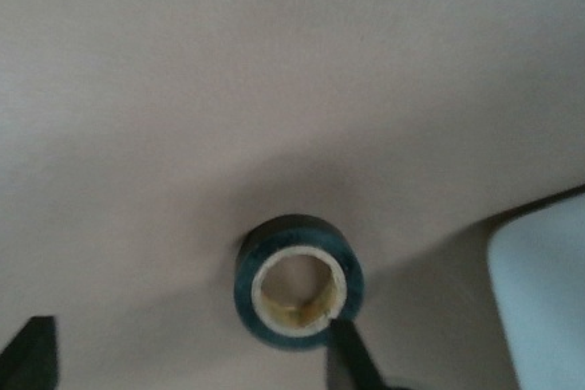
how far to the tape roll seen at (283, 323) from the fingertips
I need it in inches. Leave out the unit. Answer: 2.2
